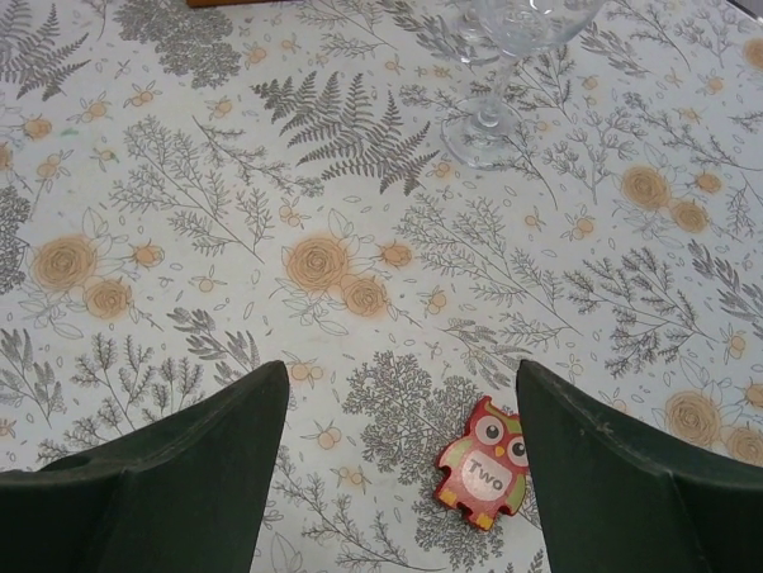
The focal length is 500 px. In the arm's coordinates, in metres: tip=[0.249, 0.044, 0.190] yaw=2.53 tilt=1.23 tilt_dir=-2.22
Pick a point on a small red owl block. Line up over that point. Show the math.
Small red owl block: pixel (486, 465)
Where the gripper would land: (378, 439)
Error right in the picture ≈ 0.064 m
Error up in the picture ≈ -0.018 m
Picture right, in the arm's axes = (cos(yaw), sin(yaw)) = (cos(2.53), sin(2.53)) = (-0.819, 0.574)
Picture up, in the arm's axes = (-sin(yaw), cos(yaw)) = (-0.574, -0.819)
Move = error right × picture right + error up × picture up = 0.064 × (-0.819, 0.574) + (-0.018) × (-0.574, -0.819) = (-0.042, 0.051) m
Target = tip + move = (0.249, 0.044) + (-0.042, 0.051) = (0.207, 0.095) m
Distance to move = √((-0.042)² + 0.051²) = 0.066 m
Lined up to begin with (within 0.02 m)? 0.066 ≥ 0.02, so no
